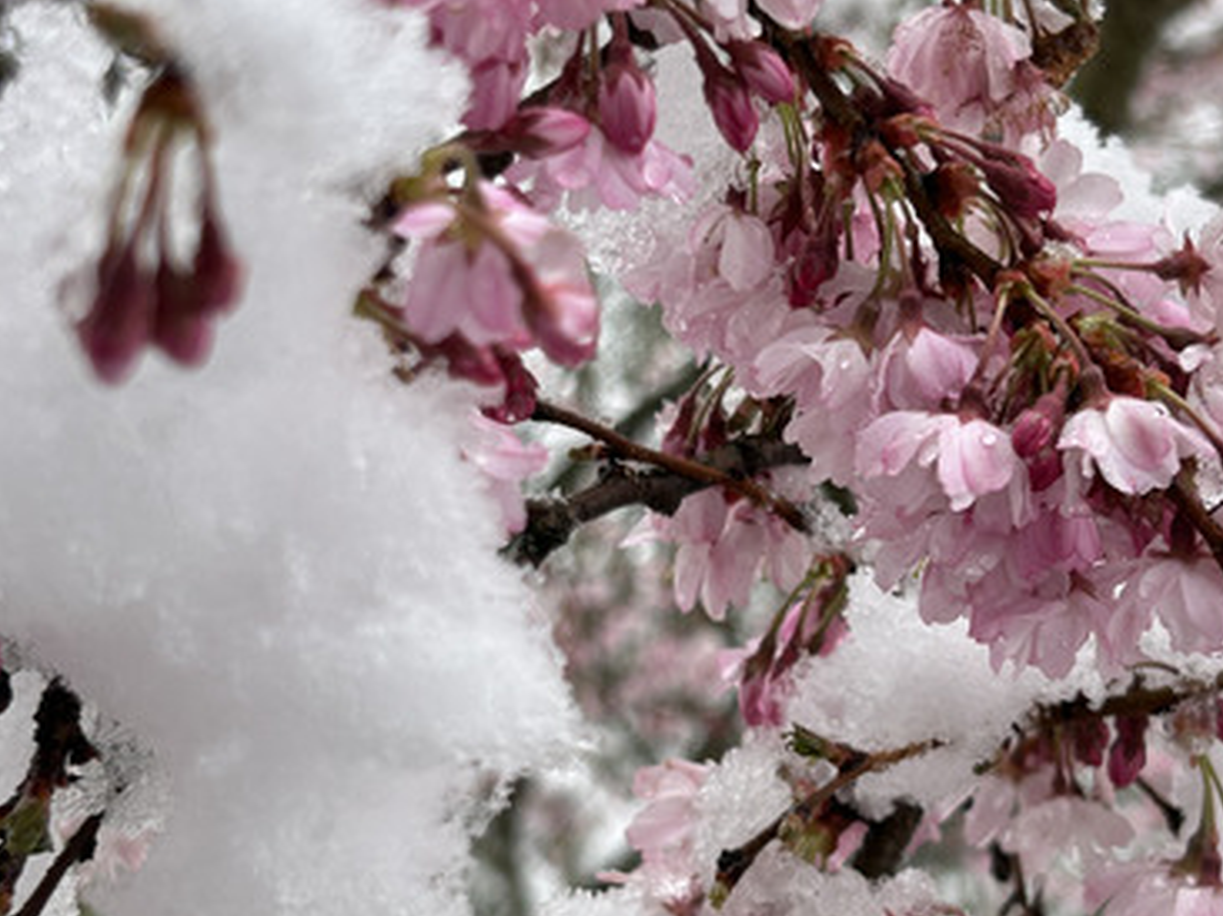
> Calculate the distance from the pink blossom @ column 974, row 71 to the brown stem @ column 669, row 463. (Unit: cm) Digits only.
9.1
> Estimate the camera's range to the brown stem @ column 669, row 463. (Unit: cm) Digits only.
42.8
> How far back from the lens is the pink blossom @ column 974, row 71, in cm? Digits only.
42.7
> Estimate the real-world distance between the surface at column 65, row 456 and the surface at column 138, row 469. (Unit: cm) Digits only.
1.0
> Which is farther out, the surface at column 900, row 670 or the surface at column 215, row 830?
surface at column 900, row 670
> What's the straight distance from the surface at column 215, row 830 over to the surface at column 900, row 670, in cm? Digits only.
18.7
